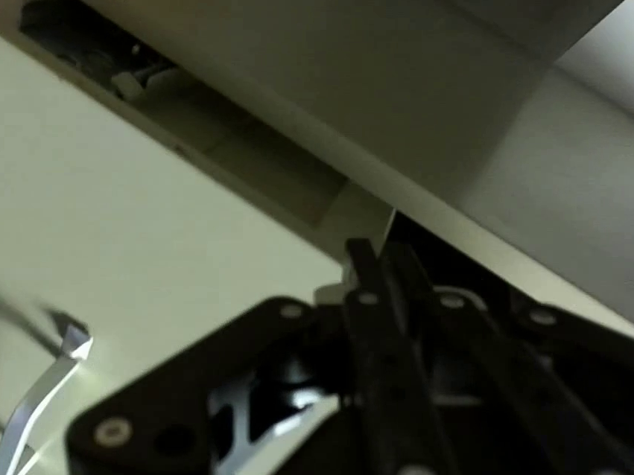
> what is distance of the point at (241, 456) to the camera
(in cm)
10.9
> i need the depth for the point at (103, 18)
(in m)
0.241
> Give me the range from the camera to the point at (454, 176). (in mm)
254
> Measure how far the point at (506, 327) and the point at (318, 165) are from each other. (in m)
0.137
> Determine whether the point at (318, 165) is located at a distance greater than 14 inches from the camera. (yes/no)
no
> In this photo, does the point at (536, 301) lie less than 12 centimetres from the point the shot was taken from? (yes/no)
no
